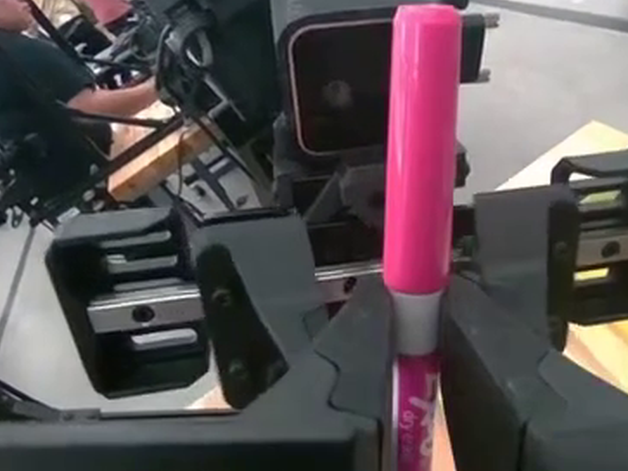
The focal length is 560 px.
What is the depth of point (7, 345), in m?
2.851
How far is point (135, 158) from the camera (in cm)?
172.0
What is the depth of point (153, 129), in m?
1.762
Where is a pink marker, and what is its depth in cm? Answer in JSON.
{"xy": [426, 23], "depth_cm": 8.2}
